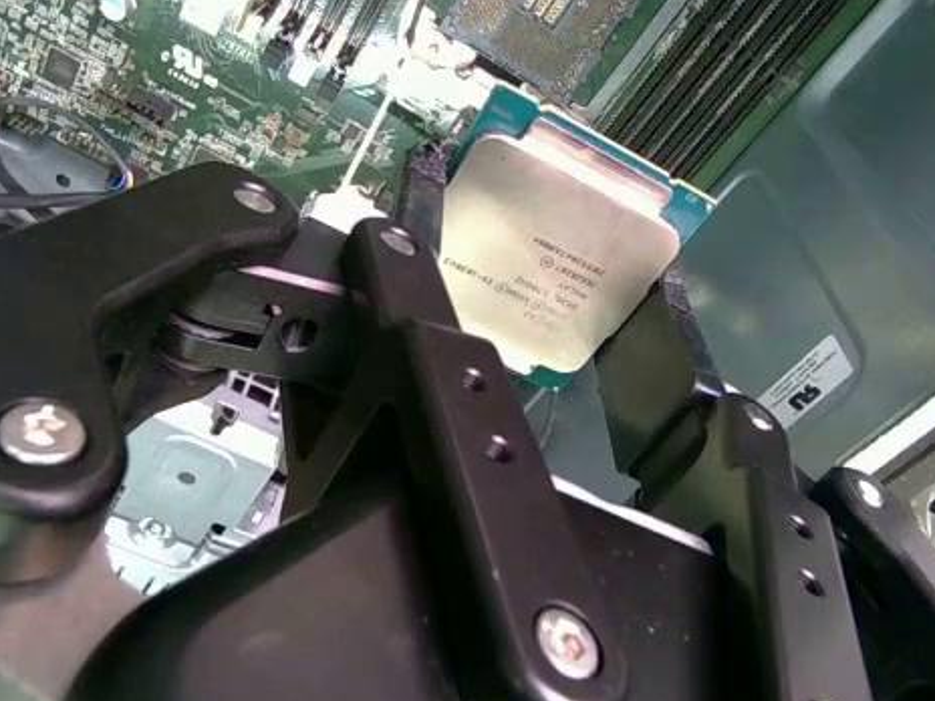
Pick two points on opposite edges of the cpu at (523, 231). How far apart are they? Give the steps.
Actual size ≈ 4.3 cm
Edge pixels: (445, 186), (639, 299)
Size in pixels = √((639 - 445)² + (299 - 186)²) = 225 px
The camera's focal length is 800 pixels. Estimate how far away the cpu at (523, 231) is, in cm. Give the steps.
Depth = focal length · actual size / size in pixels = 800 · 4.3 / 225 = 15.3 cm
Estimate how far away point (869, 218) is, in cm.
21.8
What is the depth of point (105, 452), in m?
0.06
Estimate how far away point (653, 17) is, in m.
0.26
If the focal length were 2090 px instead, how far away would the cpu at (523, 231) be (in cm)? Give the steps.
Depth = focal length · actual size / size in pixels = 2090 · 4.3 / 225 = 39.9 cm
